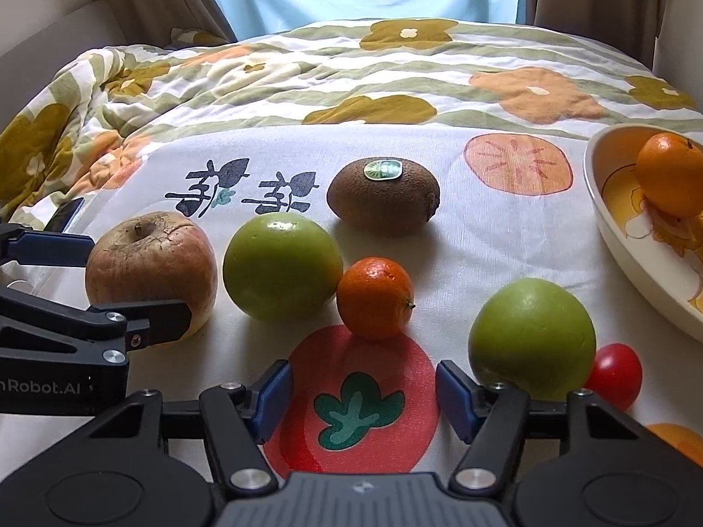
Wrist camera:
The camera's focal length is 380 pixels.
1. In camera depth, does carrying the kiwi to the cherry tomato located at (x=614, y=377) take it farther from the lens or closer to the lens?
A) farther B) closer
B
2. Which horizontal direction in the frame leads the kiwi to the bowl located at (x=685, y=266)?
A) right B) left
A
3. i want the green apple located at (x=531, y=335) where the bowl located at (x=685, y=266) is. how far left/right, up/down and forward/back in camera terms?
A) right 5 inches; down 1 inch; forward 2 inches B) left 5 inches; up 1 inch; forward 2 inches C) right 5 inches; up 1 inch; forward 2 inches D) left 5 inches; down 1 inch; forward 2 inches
C
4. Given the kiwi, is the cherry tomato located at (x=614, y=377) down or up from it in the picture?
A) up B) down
B
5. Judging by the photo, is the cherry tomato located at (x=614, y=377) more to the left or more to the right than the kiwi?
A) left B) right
B
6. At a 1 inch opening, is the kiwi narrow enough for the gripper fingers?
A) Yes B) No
B
